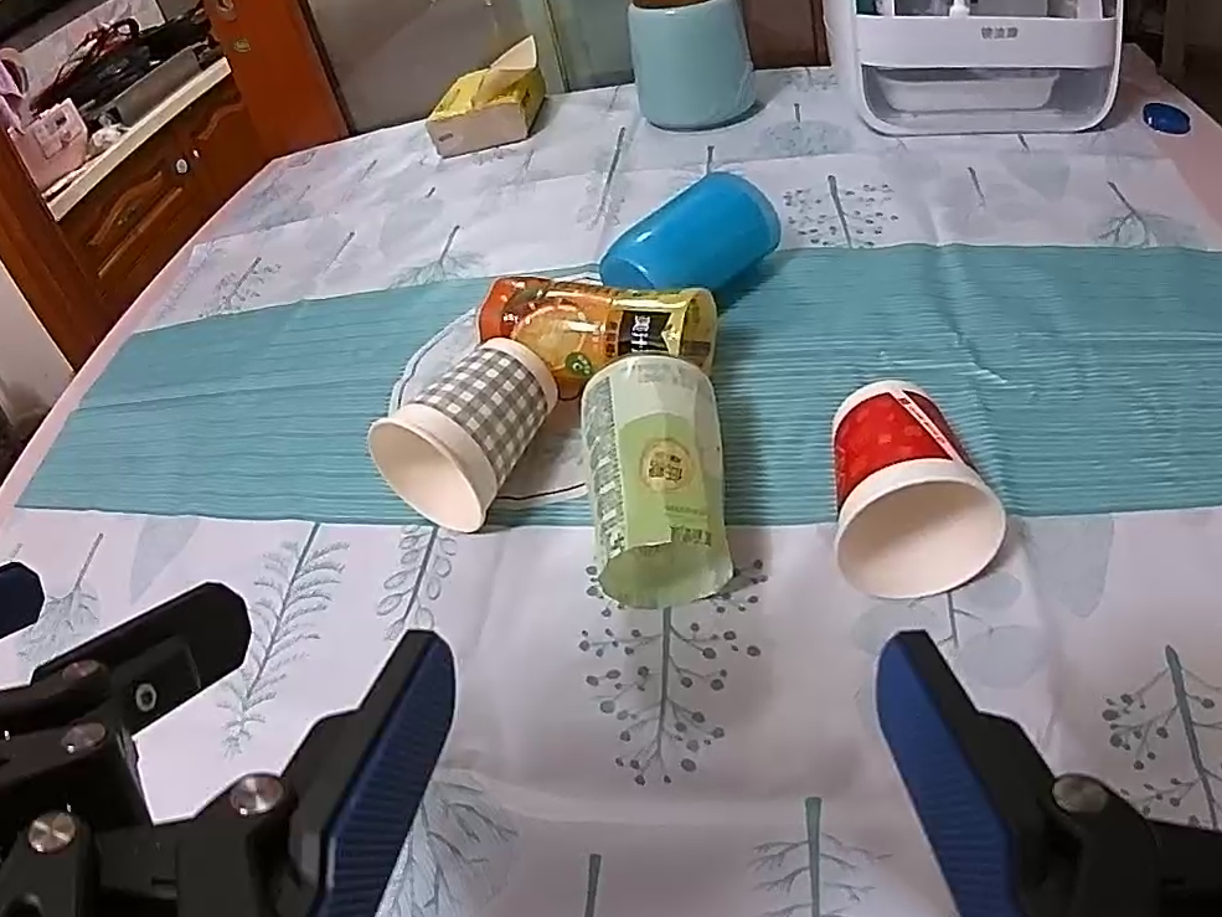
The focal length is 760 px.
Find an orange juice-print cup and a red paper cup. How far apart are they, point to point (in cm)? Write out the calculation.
Orange juice-print cup: pixel (599, 326), depth ≈ 39.3 cm
Red paper cup: pixel (911, 482), depth ≈ 27.3 cm
Gap in the image plane ≈ 14.7 cm
Depth gap = 39.3 − 27.3 = 12.0 cm
Total distance = √(gap in the image plane² + depth gap²) = √(14.7² + 12.0²) = 19.0 cm
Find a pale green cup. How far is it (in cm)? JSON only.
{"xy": [655, 475], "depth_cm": 31.1}
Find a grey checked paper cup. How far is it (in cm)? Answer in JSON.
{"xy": [463, 420], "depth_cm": 35.3}
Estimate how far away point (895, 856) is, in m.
0.24
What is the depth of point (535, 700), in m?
0.31
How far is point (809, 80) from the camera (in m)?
0.72
